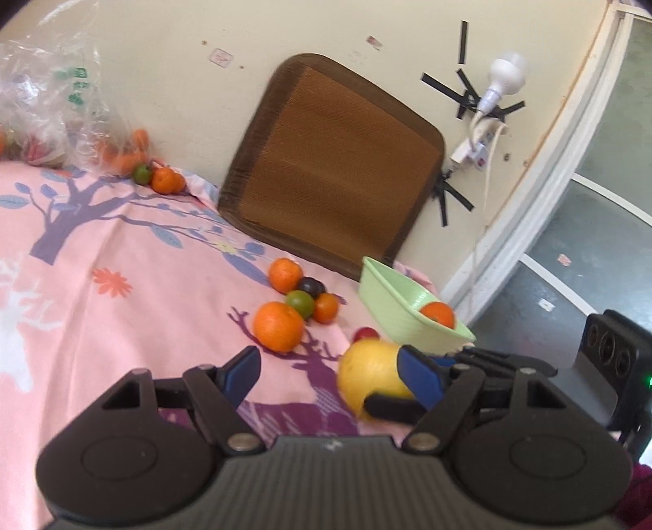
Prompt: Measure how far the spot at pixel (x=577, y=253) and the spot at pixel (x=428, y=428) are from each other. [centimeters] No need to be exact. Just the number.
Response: 74

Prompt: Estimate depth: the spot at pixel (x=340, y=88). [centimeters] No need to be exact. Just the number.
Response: 43

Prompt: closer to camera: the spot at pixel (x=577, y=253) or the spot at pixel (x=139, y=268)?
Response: spot at pixel (x=139, y=268)

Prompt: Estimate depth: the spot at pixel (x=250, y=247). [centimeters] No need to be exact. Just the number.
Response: 38

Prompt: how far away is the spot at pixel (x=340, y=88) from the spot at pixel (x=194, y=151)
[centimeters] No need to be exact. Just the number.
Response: 26

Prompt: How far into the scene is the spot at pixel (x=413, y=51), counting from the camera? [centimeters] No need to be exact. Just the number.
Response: 43

